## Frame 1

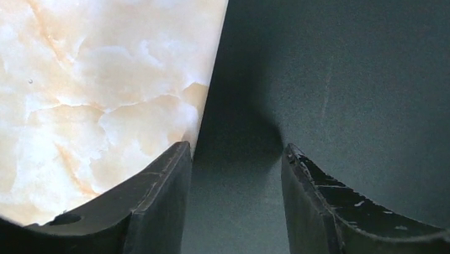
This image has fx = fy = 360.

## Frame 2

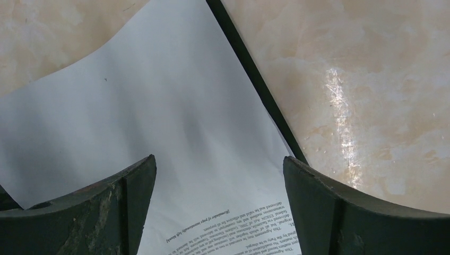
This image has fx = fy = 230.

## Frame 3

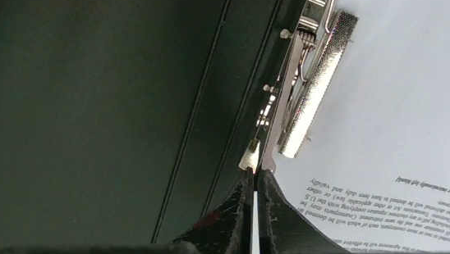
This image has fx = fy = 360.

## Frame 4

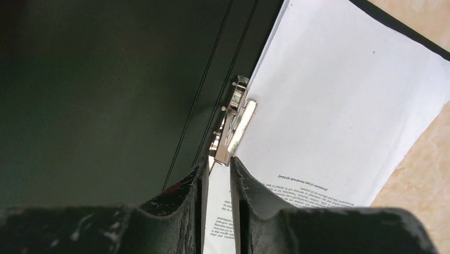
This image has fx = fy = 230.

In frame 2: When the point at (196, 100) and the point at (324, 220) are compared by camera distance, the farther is the point at (196, 100).
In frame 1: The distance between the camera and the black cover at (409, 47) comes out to 15 cm.
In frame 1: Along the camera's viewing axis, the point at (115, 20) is 13 cm out.
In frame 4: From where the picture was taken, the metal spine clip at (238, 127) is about 22 cm away.
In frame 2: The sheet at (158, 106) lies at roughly 20 cm from the camera.
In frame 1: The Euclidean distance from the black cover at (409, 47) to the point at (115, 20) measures 12 cm.
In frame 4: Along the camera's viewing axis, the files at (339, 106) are 24 cm out.
